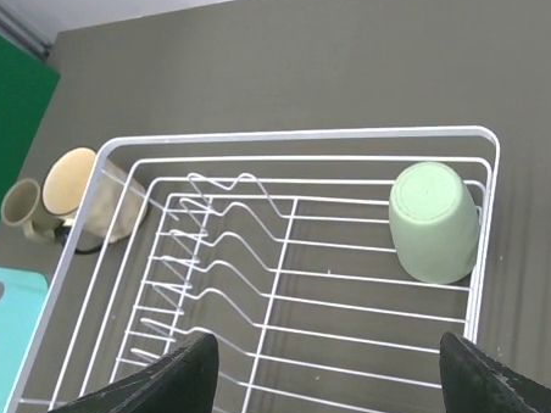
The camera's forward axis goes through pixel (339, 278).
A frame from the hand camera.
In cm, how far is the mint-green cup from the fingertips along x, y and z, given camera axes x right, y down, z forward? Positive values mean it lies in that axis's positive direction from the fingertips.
[7.0, -6.2, 18.9]
